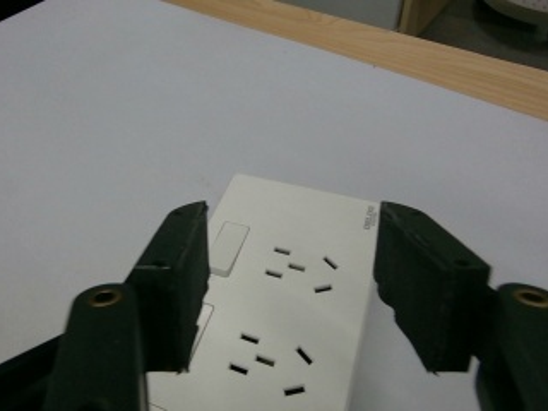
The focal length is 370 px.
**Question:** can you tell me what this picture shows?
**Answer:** a dark two-fingered gripper is positioned around a white panel with power outlets and switches, lying on a pale surface with a wooden edge behind it.

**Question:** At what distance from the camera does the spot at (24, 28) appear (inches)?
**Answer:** 15.7 inches

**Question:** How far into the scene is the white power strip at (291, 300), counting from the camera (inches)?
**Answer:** 6.4 inches

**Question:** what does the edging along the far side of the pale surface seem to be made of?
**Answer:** light wood, or something wood-look

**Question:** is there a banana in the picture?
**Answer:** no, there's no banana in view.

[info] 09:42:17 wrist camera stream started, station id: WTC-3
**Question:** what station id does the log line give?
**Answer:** the station id is WTC-3.

